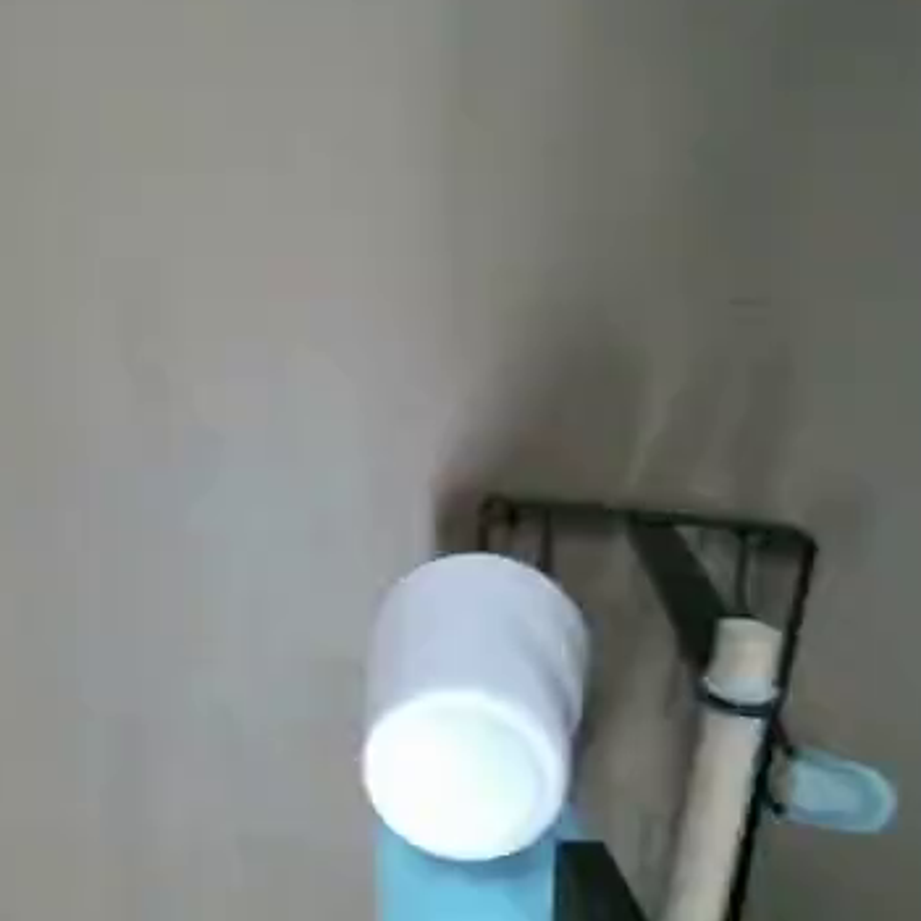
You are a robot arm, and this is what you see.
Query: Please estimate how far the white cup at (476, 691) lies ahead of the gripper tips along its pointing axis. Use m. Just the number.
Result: 0.117
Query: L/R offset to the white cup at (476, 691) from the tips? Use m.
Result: 0.050 right
